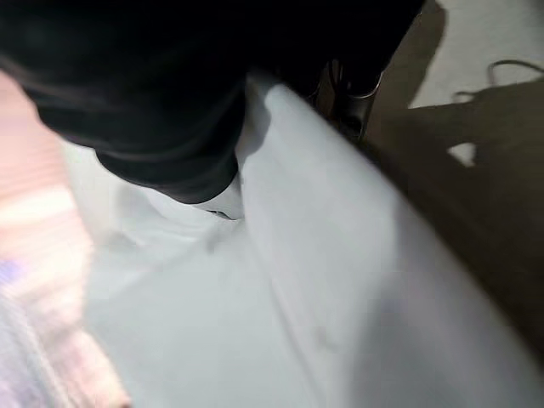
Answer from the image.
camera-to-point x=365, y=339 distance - 3.5 inches
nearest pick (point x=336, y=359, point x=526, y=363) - point x=526, y=363
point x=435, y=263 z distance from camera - 3.3 inches
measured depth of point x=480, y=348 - 2.9 inches
